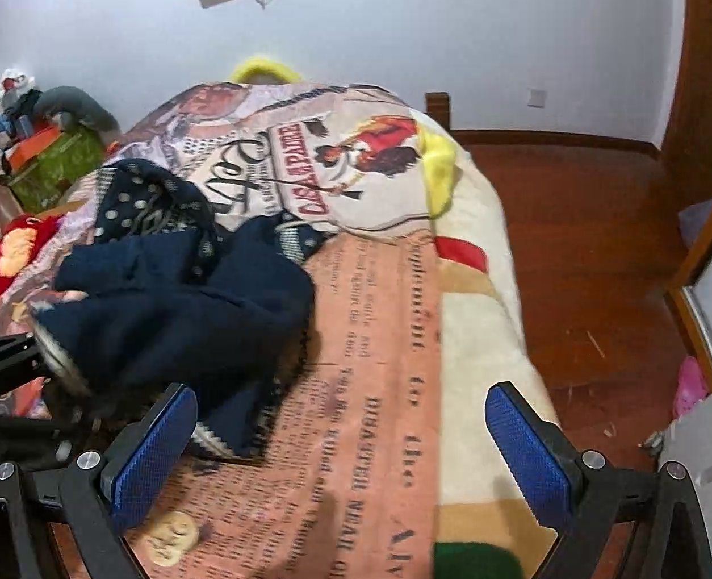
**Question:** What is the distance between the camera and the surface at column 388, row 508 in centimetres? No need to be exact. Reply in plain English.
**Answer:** It's 18 centimetres away.

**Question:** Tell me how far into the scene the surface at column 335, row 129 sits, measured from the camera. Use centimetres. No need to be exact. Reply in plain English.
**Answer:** Approximately 54 centimetres.

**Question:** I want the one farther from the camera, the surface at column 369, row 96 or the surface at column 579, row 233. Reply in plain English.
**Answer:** The farther one is the surface at column 579, row 233.

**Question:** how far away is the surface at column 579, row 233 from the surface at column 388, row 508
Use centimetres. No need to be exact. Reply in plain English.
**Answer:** I get 126 centimetres.

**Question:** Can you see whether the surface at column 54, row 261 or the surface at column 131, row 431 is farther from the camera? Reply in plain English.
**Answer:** I think the surface at column 54, row 261.

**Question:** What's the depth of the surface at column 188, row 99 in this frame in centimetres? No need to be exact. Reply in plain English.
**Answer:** About 71 centimetres.

